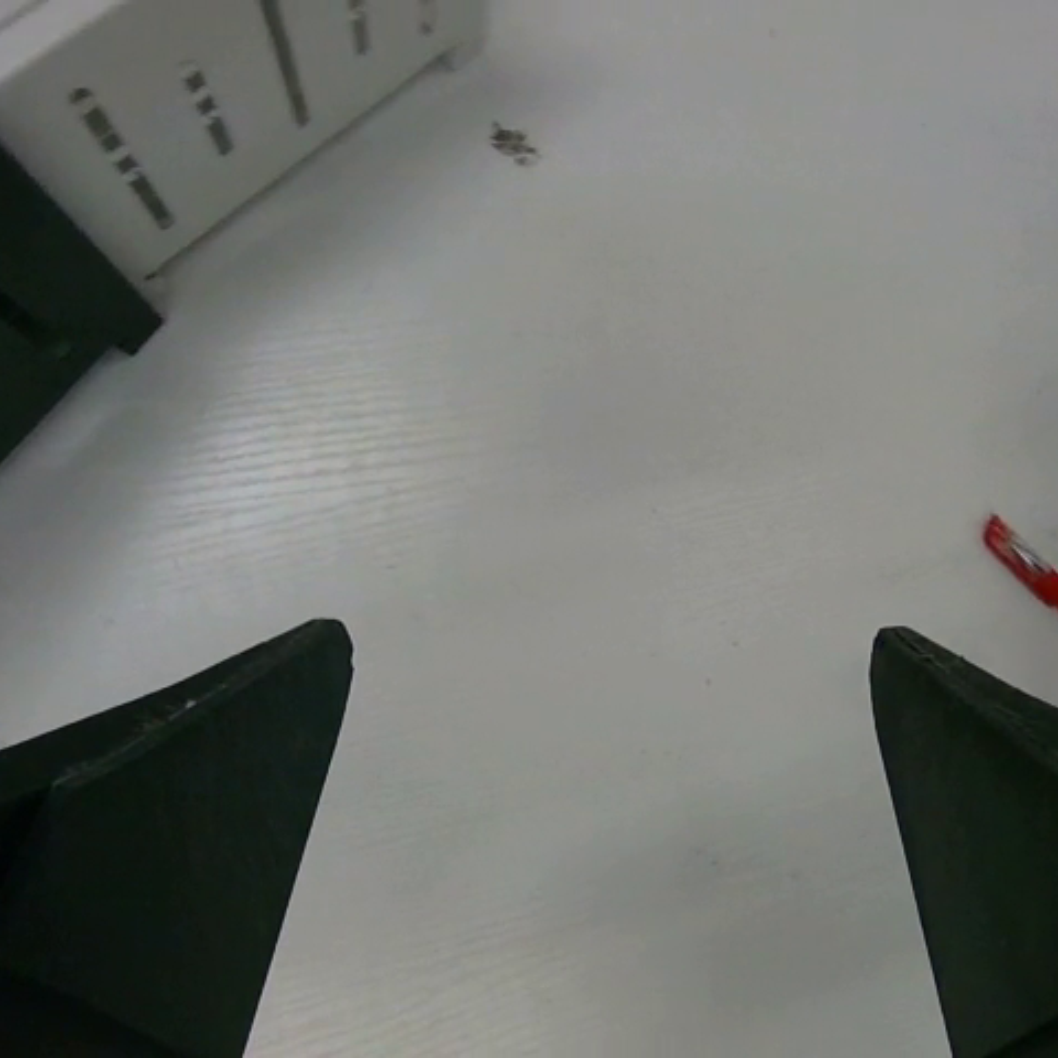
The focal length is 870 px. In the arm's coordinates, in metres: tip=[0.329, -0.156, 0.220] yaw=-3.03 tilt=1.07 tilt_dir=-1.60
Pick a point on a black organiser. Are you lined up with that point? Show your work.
Black organiser: at (7, 287)
Spot straight below the gripper: (502, 667)
Offset right in the picture ≈ -0.152 m
Offset up in the picture ≈ 0.105 m
Picture right, in the arm's axes = (cos(yaw), sin(yaw)) = (cos(-3.03), sin(-3.03)) = (-0.994, -0.111)
Picture up, in the arm's axes = (-sin(yaw), cos(yaw)) = (0.111, -0.994)
Move = offset right * picture right + offset up * picture up = -0.152 * (-0.994, -0.111) + 0.105 * (0.111, -0.994) = (0.163, -0.087) m
Target = tip + move = (0.329, -0.156) + (0.163, -0.087) = (0.492, -0.243) m
Distance to move = sqrt(0.163^2 + (-0.087)^2) = 0.185 m
Lined up (within 0.02 m)? 0.185 >= 0.02, so no
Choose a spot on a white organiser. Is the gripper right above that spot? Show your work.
White organiser: at (162, 109)
Spot straight below the gripper: (502, 667)
Offset right in the picture ≈ -0.114 m
Offset up in the picture ≈ 0.161 m
Picture right, in the arm's axes = (cos(yaw), sin(yaw)) = (cos(-3.03), sin(-3.03)) = (-0.994, -0.111)
Picture up, in the arm's axes = (-sin(yaw), cos(yaw)) = (0.111, -0.994)
Move = offset right * picture right + offset up * picture up = -0.114 * (-0.994, -0.111) + 0.161 * (0.111, -0.994) = (0.131, -0.147) m
Target = tip + move = (0.329, -0.156) + (0.131, -0.147) = (0.460, -0.303) m
Distance to move = sqrt(0.131^2 + (-0.147)^2) = 0.197 m
Lined up (within 0.02 m)? 0.197 >= 0.02, so no
